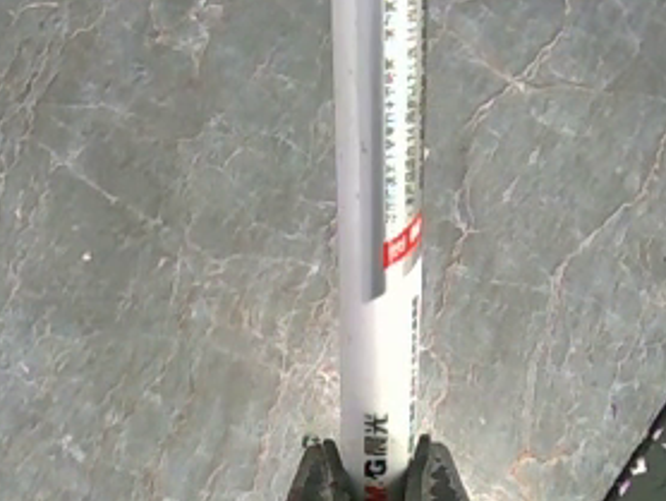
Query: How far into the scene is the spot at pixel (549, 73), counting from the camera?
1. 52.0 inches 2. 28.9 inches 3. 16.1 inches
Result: 3
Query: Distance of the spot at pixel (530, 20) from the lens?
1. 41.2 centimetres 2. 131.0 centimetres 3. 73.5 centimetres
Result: 1
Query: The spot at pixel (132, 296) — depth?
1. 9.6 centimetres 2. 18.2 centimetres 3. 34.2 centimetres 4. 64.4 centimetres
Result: 3
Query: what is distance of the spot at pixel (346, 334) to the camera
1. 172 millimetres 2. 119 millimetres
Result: 2
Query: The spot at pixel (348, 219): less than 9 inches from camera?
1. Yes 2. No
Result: 1
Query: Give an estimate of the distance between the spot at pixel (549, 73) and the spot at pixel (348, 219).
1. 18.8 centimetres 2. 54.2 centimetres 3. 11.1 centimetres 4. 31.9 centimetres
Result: 4
